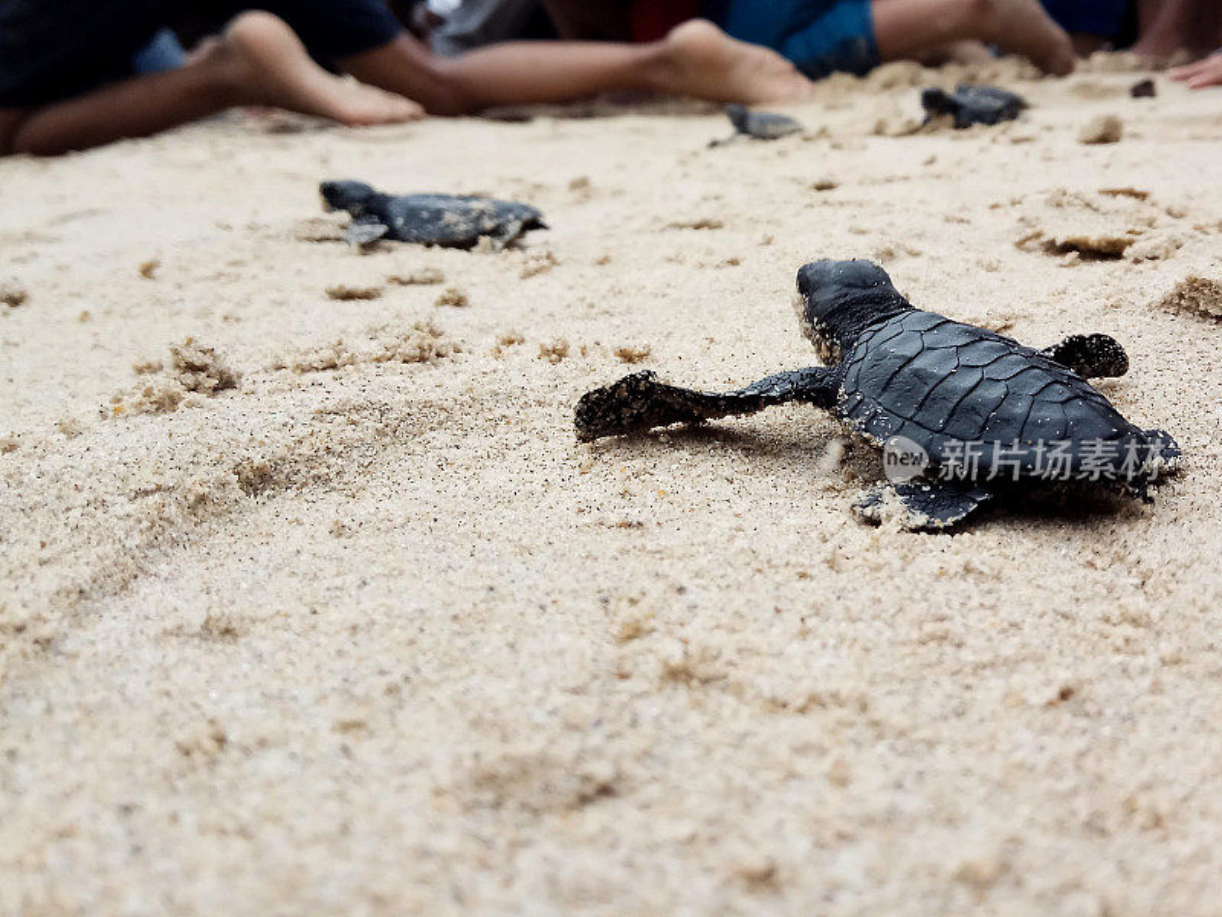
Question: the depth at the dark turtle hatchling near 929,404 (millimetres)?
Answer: 131 mm

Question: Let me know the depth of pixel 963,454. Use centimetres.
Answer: 12.6 cm

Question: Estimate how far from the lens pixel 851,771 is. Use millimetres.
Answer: 97 mm

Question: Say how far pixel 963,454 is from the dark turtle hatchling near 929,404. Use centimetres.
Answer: 0.8 cm

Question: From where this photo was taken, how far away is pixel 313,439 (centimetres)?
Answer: 14.5 cm

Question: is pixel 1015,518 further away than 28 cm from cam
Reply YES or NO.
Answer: NO

